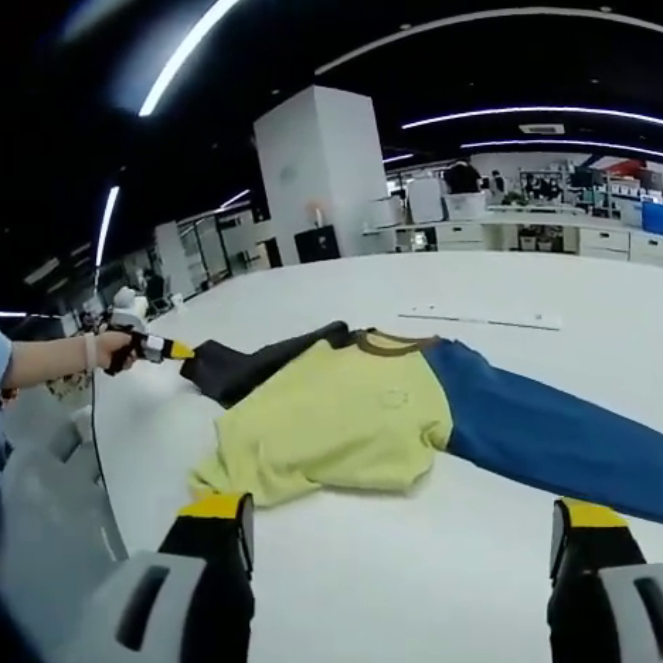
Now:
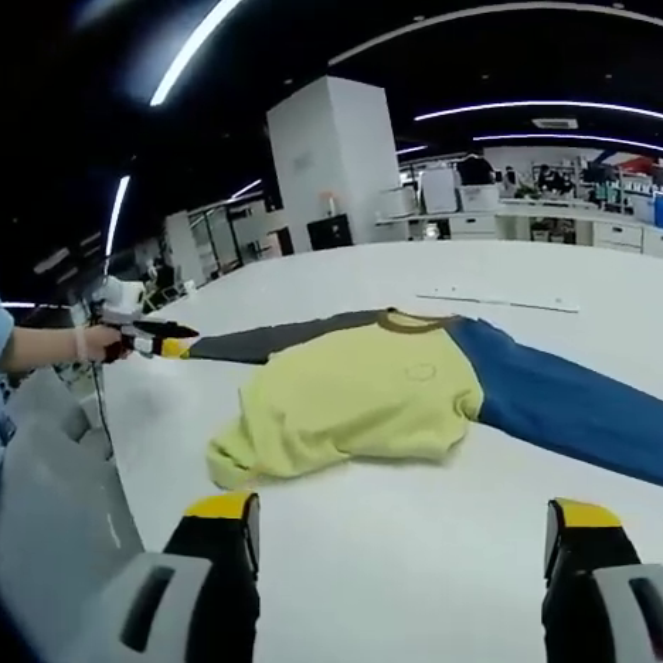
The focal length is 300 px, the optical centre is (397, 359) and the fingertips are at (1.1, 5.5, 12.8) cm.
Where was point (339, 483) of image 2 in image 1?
[312, 512]
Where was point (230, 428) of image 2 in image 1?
[207, 458]
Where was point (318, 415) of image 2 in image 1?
[292, 445]
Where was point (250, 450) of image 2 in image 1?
[226, 479]
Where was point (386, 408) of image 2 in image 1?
[357, 438]
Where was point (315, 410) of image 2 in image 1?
[290, 439]
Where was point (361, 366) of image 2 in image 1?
[337, 391]
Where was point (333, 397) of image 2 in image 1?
[308, 425]
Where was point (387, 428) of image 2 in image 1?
[357, 458]
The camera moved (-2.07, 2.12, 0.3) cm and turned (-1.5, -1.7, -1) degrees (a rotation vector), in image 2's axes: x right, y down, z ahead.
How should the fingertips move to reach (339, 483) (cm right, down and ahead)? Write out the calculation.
In image 1: (312, 512)
Lens distortion: too large to triangulate
Depth by eye: about 21.9 cm
Right of the camera: about -4.6 cm
Down from the camera: about 9.8 cm
Offset = (right, down, depth) - fingertips = (-4.6, 9.8, 21.9) - (1.1, 5.5, 12.8) = (-5.7, 4.3, 9.1) cm
Between the fingers? no
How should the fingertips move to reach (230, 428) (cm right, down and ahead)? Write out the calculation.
In image 1: (207, 458)
Lens distortion: too large to triangulate
Depth by eye: about 25.2 cm
Right of the camera: about -16.2 cm
Down from the camera: about 6.7 cm
Offset = (right, down, depth) - fingertips = (-16.2, 6.7, 25.2) - (1.1, 5.5, 12.8) = (-17.3, 1.2, 12.4) cm
Between the fingers? no
